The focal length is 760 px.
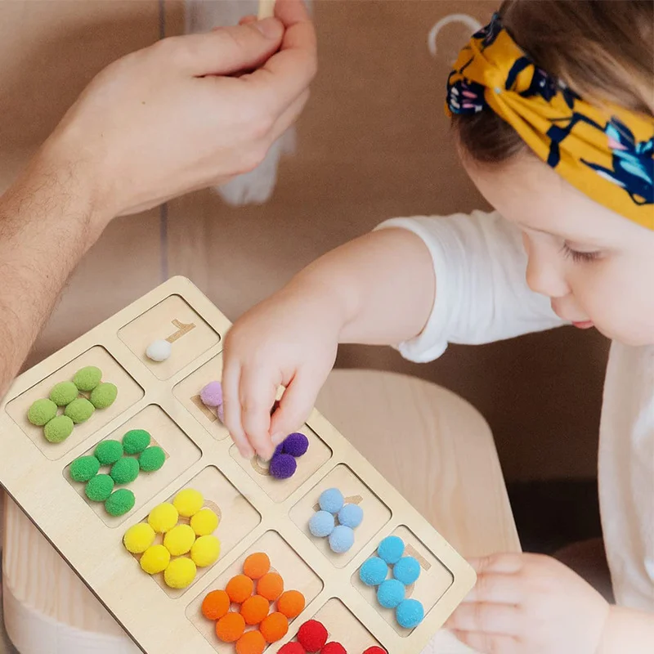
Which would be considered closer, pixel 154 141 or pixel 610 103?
pixel 610 103

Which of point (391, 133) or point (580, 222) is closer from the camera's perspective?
point (580, 222)

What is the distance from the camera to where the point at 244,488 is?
0.53 metres

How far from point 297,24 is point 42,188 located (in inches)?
8.8

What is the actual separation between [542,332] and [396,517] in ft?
1.33

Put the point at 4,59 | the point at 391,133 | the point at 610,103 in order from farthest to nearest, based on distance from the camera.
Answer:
the point at 391,133 → the point at 4,59 → the point at 610,103

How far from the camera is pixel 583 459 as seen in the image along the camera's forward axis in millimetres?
975

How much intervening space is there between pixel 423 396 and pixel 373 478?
170 mm

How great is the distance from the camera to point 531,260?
0.49 metres

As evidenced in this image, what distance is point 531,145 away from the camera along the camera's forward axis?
0.41 meters

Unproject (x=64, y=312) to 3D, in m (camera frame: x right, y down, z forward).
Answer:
(-0.27, -0.01, 0.77)

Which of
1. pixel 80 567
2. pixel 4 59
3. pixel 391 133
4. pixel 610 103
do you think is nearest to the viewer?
pixel 610 103

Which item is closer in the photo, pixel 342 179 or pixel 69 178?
pixel 69 178

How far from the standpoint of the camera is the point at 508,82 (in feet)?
1.36

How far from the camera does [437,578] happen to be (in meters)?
0.53

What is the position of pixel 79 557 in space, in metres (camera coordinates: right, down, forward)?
(-0.15, 0.14, 0.47)

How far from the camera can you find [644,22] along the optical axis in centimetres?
39

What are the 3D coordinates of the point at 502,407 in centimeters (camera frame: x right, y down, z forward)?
(22, 10, 94)

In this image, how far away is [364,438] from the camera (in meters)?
0.68

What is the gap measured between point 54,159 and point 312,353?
9.0 inches

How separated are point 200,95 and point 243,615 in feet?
1.14

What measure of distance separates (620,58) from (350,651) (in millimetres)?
384

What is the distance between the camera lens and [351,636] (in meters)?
0.49
